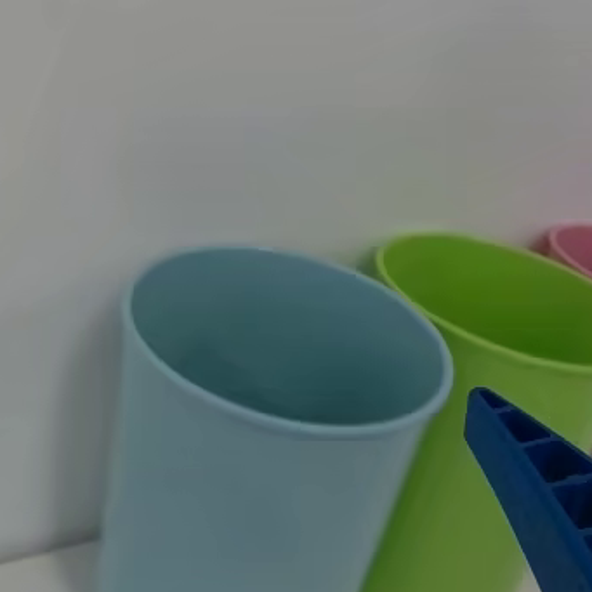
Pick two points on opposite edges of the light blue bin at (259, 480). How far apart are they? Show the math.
True size: about 14.5 cm
Edge pixels: (113, 436), (373, 551)
Apparent size = sqrt((373 - 113)^2 + (551 - 436)^2) = 284 px
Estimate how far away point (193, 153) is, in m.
0.382
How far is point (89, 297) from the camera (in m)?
0.391
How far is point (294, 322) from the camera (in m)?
0.417
